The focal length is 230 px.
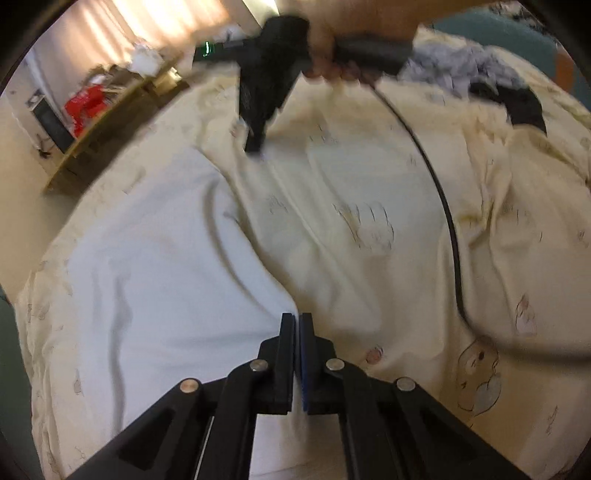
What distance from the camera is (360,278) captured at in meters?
0.13

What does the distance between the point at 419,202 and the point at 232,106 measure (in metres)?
0.39

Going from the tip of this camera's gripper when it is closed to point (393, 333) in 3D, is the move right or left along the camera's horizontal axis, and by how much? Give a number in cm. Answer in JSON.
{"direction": "right", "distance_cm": 5.4}

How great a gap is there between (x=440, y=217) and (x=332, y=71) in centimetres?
17.9

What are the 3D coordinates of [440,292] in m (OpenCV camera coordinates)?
(0.086, 0.021, 0.116)

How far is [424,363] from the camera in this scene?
0.333 ft

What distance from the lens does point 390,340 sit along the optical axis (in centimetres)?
11.3

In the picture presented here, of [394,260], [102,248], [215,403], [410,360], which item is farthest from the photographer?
[102,248]

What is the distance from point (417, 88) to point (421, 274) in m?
0.31

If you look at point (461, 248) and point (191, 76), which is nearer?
point (461, 248)

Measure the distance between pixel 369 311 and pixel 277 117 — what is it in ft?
0.89

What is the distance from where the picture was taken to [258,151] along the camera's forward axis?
23.3 cm

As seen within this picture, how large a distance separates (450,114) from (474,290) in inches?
8.78

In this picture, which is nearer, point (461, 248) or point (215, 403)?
point (215, 403)

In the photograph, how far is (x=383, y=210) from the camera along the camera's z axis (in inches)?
5.89

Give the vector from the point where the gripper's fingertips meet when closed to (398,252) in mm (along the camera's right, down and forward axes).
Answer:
(64, -38, 4)

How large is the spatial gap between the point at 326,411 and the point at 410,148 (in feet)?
0.67

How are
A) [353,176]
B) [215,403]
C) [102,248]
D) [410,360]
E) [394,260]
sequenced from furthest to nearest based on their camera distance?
[102,248]
[353,176]
[394,260]
[410,360]
[215,403]

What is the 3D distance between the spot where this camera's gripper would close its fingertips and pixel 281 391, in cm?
6.2

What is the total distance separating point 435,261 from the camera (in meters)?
0.12

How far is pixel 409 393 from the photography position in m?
0.06

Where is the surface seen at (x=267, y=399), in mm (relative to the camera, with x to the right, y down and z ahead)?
(-10, 48, 67)

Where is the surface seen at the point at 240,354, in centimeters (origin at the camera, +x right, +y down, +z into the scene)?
(-3.6, 6.2, 13.4)

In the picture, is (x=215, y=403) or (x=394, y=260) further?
(x=394, y=260)

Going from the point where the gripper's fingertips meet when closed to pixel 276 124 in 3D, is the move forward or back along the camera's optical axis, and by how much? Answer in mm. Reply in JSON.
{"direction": "forward", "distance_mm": 124}

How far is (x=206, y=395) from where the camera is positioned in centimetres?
6.5

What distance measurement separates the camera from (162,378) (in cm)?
13.5
